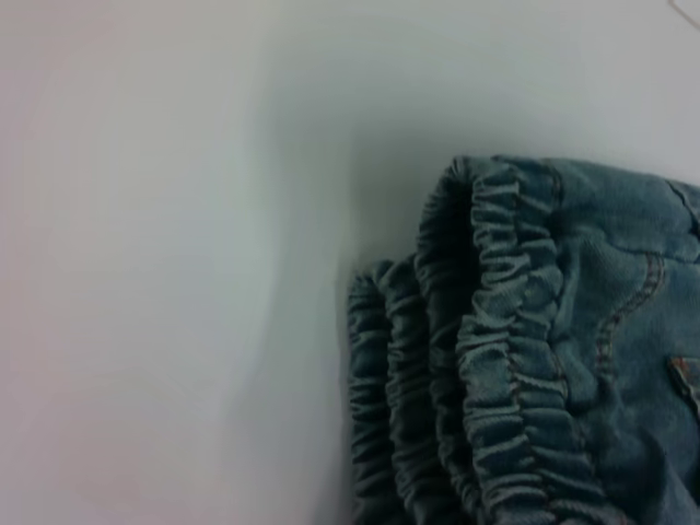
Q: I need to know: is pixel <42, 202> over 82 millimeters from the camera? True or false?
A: True.
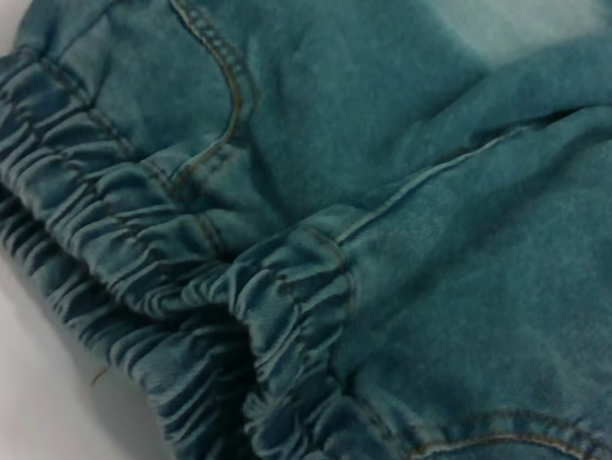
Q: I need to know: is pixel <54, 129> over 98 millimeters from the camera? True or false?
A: True.
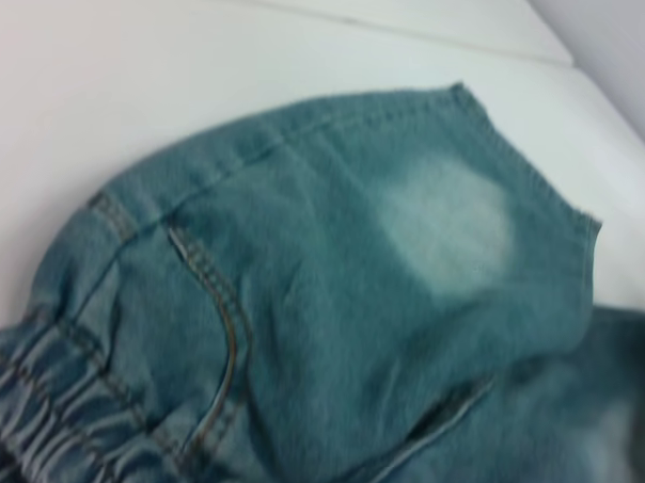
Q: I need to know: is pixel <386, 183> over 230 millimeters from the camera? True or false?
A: True.
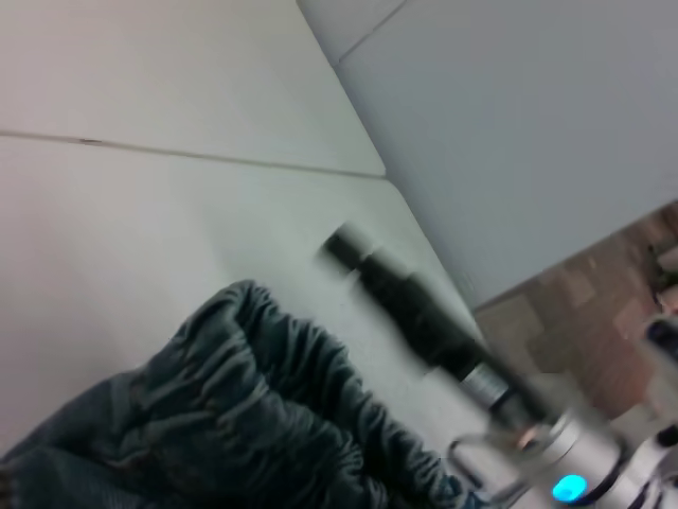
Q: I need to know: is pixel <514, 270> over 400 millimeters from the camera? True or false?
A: True.
